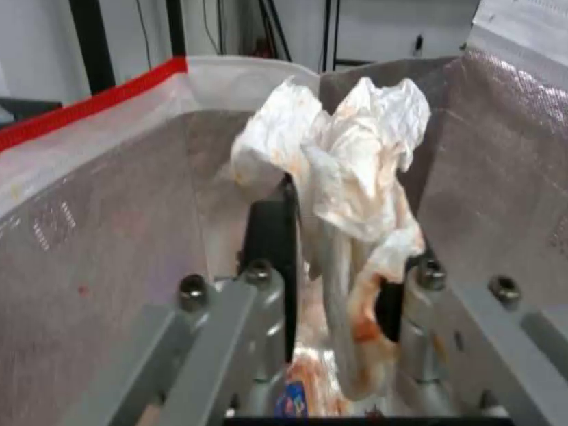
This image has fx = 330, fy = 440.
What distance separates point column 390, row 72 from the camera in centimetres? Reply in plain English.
The distance between the camera and point column 390, row 72 comes out to 23.3 cm.
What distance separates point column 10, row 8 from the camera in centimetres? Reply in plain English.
The distance between the camera and point column 10, row 8 comes out to 61.2 cm.
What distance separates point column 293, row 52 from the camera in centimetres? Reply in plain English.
The distance between the camera and point column 293, row 52 comes out to 265.7 cm.
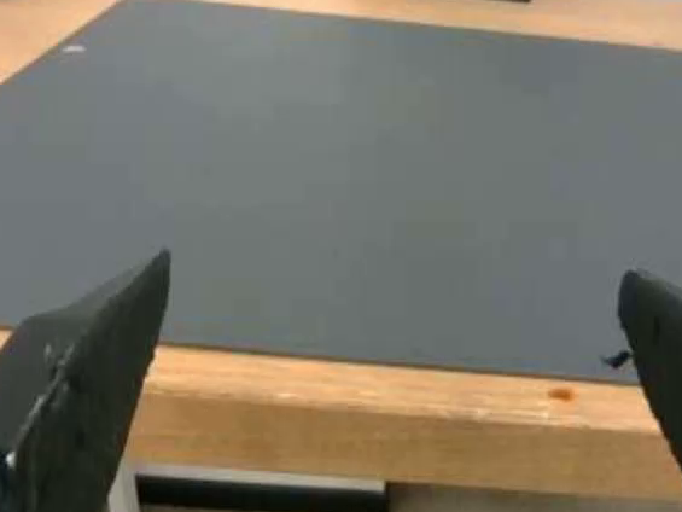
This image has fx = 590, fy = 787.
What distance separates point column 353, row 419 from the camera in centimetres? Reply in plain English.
The distance between the camera and point column 353, row 419 comes out to 20.4 cm.
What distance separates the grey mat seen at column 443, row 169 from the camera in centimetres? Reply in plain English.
The distance between the camera and the grey mat seen at column 443, row 169 comes out to 32.7 cm.
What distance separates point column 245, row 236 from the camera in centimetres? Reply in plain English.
The distance between the camera and point column 245, row 236 comes out to 26.9 cm.
